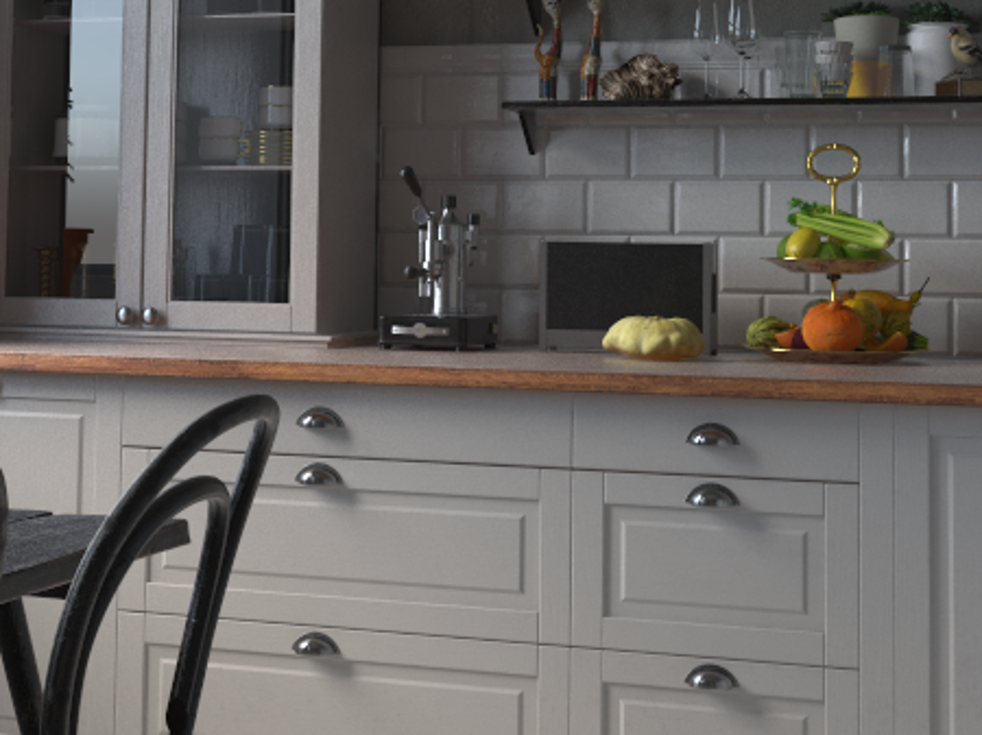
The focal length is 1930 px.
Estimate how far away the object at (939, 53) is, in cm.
395.6
